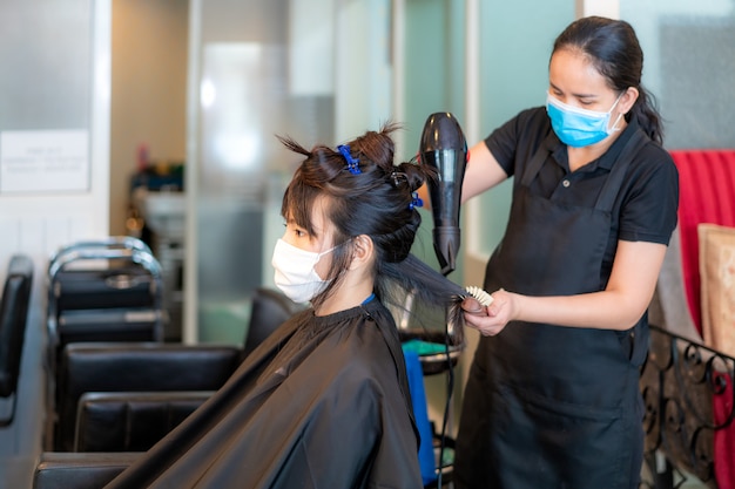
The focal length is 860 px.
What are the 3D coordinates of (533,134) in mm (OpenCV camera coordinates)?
(364, -242, 1887)

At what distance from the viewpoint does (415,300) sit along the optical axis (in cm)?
175

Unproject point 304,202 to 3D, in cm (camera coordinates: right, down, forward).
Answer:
(-11, -8, 157)

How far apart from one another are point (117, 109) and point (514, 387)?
4.83m

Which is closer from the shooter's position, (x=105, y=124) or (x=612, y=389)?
(x=612, y=389)

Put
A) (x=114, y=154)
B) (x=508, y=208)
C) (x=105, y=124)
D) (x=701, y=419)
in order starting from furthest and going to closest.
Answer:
1. (x=114, y=154)
2. (x=105, y=124)
3. (x=508, y=208)
4. (x=701, y=419)

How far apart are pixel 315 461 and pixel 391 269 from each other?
0.40 meters

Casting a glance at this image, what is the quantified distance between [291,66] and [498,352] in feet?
9.47

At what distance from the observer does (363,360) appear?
4.86 feet

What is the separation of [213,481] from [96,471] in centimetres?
31

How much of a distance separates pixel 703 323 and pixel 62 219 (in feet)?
8.77

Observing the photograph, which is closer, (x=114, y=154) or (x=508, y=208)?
(x=508, y=208)

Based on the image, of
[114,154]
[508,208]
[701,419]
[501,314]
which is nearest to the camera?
[501,314]

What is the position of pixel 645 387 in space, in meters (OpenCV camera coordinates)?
(0.78, 0.40, 2.41)

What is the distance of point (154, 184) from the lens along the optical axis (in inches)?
236

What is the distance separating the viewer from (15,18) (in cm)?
369

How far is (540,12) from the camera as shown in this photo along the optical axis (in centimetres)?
249

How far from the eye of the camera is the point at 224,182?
445 centimetres

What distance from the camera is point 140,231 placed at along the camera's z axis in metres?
6.06

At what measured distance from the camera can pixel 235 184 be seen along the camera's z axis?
4.45 meters

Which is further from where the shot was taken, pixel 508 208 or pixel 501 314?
pixel 508 208

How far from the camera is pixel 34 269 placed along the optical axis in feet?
12.1

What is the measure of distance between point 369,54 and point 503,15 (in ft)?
5.01
